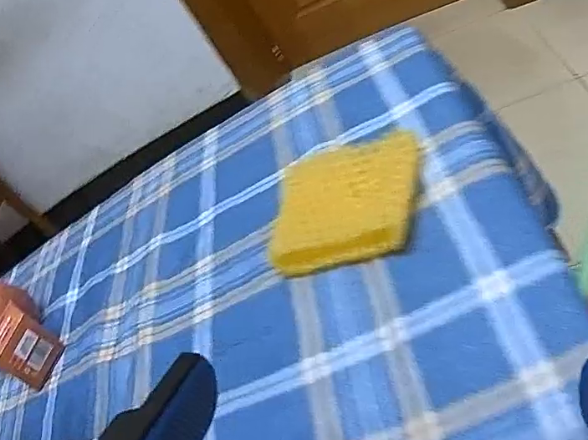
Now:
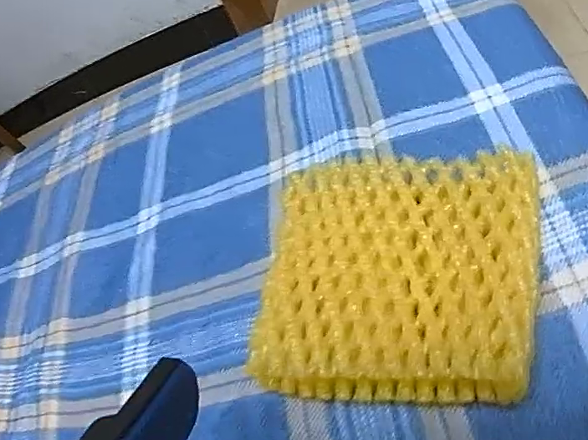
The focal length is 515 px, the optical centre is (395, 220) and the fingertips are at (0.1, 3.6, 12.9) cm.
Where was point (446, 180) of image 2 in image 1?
[369, 153]
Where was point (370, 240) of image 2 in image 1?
[330, 188]
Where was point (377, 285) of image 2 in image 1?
[334, 210]
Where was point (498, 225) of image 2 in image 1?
[391, 165]
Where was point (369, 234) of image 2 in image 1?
[329, 185]
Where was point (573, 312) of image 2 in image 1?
[438, 204]
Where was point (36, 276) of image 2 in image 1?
[129, 268]
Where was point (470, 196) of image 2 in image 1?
[381, 157]
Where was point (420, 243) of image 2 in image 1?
[355, 185]
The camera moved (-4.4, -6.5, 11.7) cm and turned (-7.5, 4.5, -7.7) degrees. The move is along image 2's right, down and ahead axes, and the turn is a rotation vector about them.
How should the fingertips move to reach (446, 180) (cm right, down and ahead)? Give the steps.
Same point in image 1: (369, 153)
Lens distortion: small
Without the rotation = (369, 153) rotated by (7.5, -4.5, 7.7) degrees = (341, 77)
Parallax in x = 341 - 446 = -105 px
Pixels from centre = 341 - 395 = -54 px
Depth = (focal length * move right - pixels from centre * move ahead) / parallax = (515 * (-4.4) - (-54) * 11.7) / (-105) = (-2266 - (-631.8)) / (-105) = -1634.2 / (-105) = 15.6 cm
Right of the camera = (x - centre x) * depth / focal length = (446 - 395) * 15.6 / 515 = 1.5 cm
Down from the camera = (y - centre y) * depth / focal length = (180 - 220) * 15.6 / 515 = -1.2 cm
From the fingertips = (right, down, depth) - fingertips = (1.5, -1.2, 15.6) - (0.1, 3.6, 12.9) = (1.4, -4.8, 2.7) cm
Would the fingertips close on that exact spot? no
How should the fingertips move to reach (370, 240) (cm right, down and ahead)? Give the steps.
Same point in image 1: (330, 188)
Lens distortion: small
Without the rotation = (330, 188) rotated by (7.5, -4.5, 7.7) degrees = (297, 107)
Parallax in y = 107 - 240 = -133 px
Pixels from centre = 107 - 220 = -113 px
Depth = (focal length * move down - pixels from centre * move ahead) / parallax = (515 * (-6.5) - (-113) * 11.7) / (-133) = (-3347.5 - (-1322.1)) / (-133) = -2025.4 / (-133) = 15.2 cm
Right of the camera = (x - centre x) * depth / focal length = (370 - 395) * 15.2 / 515 = -0.7 cm
Down from the camera = (y - centre y) * depth / focal length = (240 - 220) * 15.2 / 515 = 0.6 cm
From the fingertips = (right, down, depth) - fingertips = (-0.7, 0.6, 15.2) - (0.1, 3.6, 12.9) = (-0.8, -3.0, 2.3) cm
Would the fingertips close on that exact spot? no
